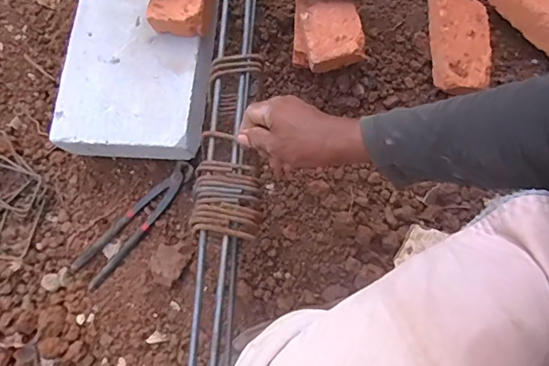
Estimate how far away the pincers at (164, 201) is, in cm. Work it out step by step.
Edges: (73, 274), (185, 162)
Physical span ≈ 23.8 cm
Apparent span = √((185 − 73)² + (274 − 162)²) = 158 px
Focal length ≈ 470 px
Distance = focal length × physical span / apparent span = 470 × 23.8 / 158 = 70.8 cm
